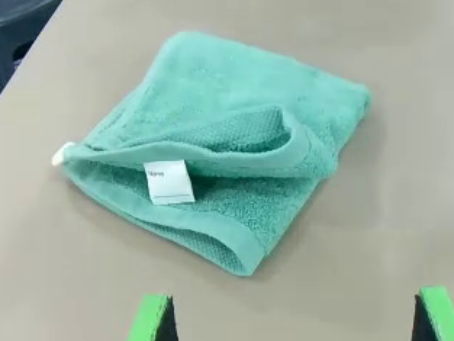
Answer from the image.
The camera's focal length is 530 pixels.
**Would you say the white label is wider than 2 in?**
No

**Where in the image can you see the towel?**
(216,142)

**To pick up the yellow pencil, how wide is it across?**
Can't see any yellow pencil

